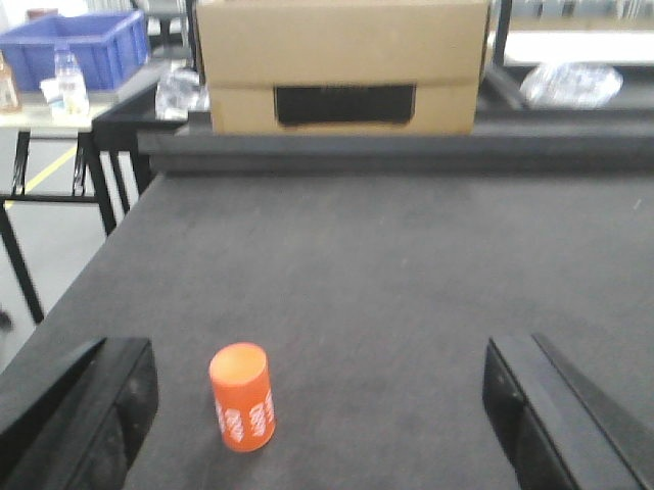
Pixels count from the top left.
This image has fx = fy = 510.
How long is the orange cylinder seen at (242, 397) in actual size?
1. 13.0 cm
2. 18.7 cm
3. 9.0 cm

3.

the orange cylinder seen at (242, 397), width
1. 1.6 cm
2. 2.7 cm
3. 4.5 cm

3.

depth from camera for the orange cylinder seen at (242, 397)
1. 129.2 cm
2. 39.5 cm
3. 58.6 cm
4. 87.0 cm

2.

